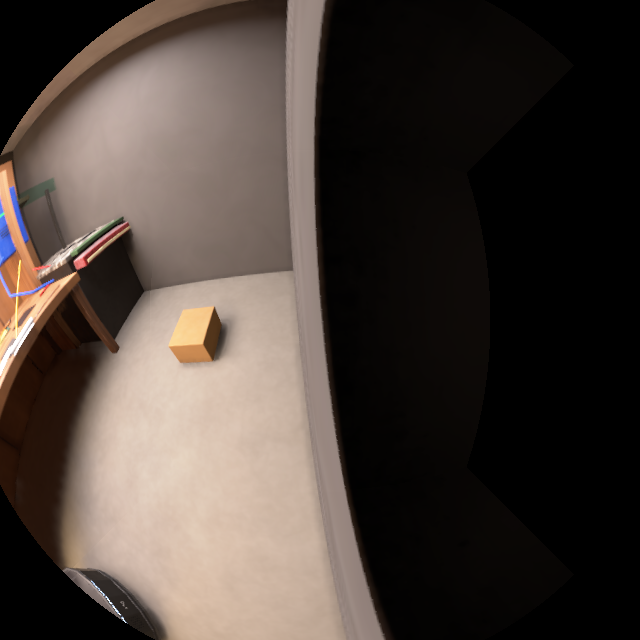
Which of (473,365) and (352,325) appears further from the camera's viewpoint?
(352,325)

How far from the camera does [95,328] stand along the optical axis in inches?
39.68

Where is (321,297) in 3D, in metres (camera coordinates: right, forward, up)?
(0.003, 0.430, 0.045)

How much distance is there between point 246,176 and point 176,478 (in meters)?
1.990

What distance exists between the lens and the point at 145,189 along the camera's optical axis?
1163mm

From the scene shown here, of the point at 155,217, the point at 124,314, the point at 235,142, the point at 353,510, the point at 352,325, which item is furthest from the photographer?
the point at 124,314

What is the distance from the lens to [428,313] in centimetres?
8.0

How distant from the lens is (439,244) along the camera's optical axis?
0.067m

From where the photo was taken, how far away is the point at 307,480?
781 mm

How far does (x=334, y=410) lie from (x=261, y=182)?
166.1 centimetres

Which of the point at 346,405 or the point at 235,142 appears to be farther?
the point at 235,142

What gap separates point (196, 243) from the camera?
1.633 metres

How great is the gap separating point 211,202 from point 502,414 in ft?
6.315

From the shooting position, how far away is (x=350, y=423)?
0.249m

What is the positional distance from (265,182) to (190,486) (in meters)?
1.997

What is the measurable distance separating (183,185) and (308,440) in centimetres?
197.5

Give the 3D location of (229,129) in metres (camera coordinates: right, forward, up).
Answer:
(-0.656, 1.043, 1.382)

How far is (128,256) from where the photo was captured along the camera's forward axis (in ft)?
4.956

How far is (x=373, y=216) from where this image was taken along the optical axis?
0.404 ft

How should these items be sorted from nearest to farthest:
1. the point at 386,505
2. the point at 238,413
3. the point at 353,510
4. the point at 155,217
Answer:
the point at 386,505 < the point at 353,510 < the point at 238,413 < the point at 155,217

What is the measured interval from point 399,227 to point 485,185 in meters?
0.056

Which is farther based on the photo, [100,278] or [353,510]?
[100,278]

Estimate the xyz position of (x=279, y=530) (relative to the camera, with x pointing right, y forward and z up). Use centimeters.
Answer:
(-17.1, 59.7, -89.0)
